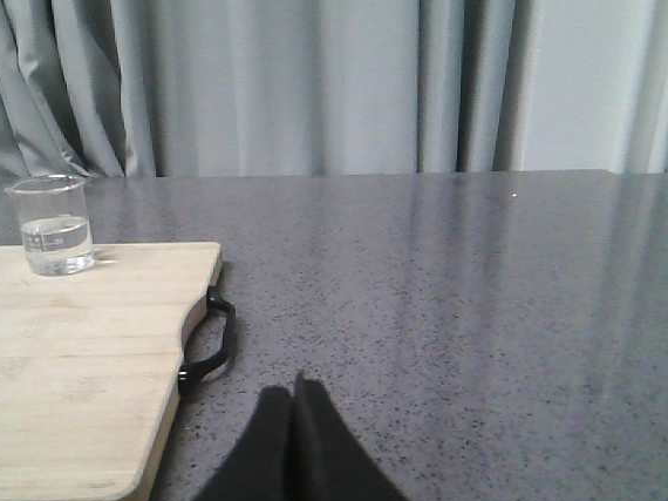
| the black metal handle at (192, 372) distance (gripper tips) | 18.2 cm |
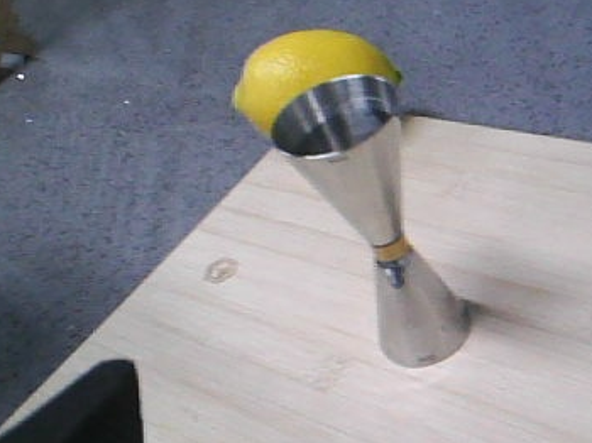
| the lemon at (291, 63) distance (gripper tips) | 33.7 cm |
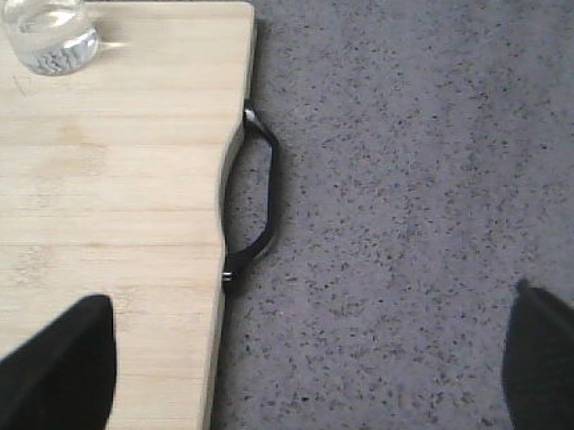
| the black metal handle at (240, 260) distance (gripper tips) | 18.3 cm |
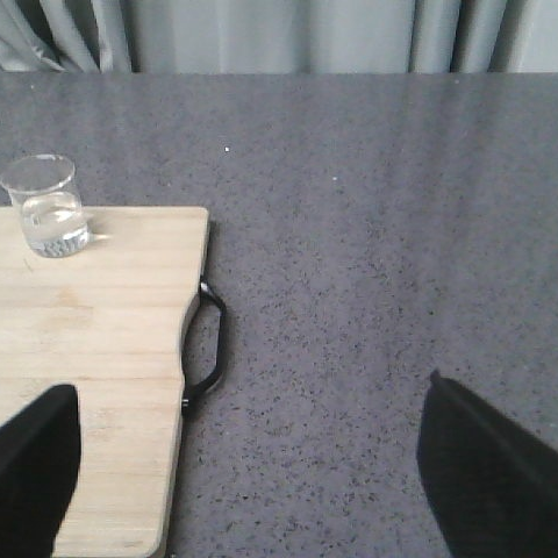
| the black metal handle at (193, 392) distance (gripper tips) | 22.3 cm |
